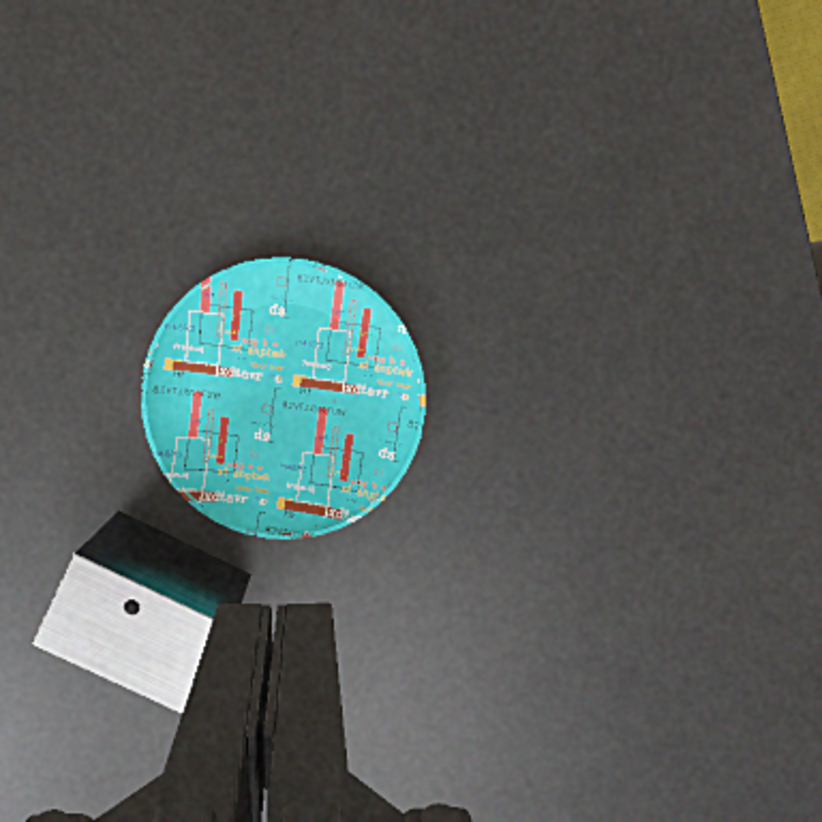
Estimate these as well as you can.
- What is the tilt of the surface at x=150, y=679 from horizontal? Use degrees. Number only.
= 0
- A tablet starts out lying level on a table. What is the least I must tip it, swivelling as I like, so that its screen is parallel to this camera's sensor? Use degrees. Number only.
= 10
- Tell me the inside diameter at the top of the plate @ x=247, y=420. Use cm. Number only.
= 14
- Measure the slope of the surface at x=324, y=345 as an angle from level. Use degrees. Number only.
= 0
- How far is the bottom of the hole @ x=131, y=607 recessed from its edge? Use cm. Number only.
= 1
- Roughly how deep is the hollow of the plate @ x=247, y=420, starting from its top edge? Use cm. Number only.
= 1
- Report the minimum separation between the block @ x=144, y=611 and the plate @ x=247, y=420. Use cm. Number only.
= 2
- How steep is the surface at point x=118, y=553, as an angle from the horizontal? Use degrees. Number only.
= 90
